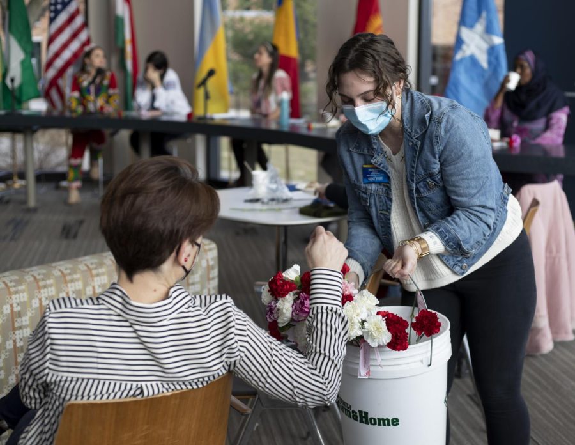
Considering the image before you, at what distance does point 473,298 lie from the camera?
199cm

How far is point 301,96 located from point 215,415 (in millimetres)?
7028

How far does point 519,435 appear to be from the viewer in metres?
1.98

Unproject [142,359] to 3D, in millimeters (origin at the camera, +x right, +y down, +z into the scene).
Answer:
(-254, 240, 1346)

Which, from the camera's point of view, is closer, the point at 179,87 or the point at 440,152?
the point at 440,152

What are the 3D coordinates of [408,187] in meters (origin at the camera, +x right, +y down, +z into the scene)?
(0.31, -0.09, 1.96)

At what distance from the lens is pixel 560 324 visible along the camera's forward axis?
373 centimetres

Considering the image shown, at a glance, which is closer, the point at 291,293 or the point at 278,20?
the point at 291,293

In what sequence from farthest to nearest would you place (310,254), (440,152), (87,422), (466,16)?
1. (466,16)
2. (440,152)
3. (310,254)
4. (87,422)

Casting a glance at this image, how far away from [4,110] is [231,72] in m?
2.57

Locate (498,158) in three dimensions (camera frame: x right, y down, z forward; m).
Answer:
(0.99, -0.30, 3.61)

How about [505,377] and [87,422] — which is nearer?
[87,422]

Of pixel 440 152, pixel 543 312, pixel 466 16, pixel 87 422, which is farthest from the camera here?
pixel 466 16

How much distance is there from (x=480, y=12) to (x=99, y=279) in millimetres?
4360

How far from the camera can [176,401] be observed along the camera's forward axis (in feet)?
4.39

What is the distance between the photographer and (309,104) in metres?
8.16

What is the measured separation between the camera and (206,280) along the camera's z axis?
3064 millimetres

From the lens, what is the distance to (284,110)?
5918 mm

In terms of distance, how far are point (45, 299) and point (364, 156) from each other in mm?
1134

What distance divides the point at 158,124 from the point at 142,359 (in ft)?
18.1

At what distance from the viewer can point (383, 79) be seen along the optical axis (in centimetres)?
183

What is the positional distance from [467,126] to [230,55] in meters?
7.19

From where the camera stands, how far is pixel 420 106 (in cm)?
189
